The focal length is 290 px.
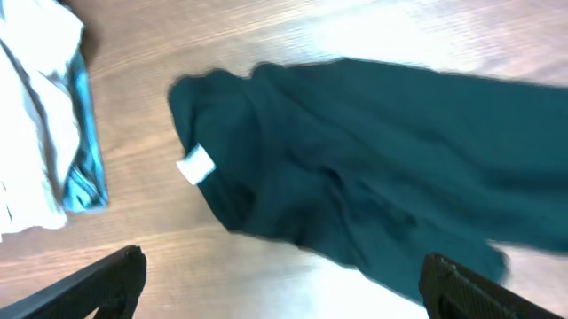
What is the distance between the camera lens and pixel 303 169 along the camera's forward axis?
333mm

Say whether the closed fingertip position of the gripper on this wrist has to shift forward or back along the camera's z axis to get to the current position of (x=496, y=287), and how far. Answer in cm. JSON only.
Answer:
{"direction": "back", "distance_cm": 2.8}

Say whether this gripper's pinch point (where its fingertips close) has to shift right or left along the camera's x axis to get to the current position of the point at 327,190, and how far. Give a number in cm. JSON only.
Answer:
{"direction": "right", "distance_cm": 4.9}

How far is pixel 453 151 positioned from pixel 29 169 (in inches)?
16.89

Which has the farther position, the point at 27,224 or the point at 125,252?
the point at 27,224

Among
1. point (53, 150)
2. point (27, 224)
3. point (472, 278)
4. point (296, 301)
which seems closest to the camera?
point (472, 278)

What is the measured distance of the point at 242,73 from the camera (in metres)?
0.33

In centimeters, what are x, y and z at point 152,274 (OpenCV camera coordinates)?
(-17.0, 14.6, 36.6)

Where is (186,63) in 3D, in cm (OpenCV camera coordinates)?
(-11.4, -11.3, 33.4)

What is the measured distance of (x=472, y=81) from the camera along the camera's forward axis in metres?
0.31

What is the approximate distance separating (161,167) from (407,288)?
325mm

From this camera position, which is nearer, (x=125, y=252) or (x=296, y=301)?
(x=125, y=252)

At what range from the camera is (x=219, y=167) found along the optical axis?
1.090 feet

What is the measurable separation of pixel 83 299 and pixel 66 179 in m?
0.31

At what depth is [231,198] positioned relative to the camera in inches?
13.42

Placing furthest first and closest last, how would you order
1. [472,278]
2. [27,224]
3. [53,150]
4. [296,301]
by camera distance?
[296,301] > [53,150] > [27,224] > [472,278]

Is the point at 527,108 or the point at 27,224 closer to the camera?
the point at 27,224

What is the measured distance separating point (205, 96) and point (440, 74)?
0.849ft

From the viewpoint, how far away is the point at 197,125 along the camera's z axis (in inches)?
12.71

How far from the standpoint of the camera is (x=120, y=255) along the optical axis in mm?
83

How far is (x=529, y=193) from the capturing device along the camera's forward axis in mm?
315

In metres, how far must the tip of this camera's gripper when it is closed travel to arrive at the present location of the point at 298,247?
0.26

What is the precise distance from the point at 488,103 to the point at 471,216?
127 millimetres

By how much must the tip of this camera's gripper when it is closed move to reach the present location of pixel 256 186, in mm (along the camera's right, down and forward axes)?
(-33, -3, 242)

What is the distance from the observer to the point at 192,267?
0.36 m

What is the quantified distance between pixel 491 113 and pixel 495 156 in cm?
4.7

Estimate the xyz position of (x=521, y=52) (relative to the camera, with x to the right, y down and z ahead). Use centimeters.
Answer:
(25.0, -11.4, 30.1)
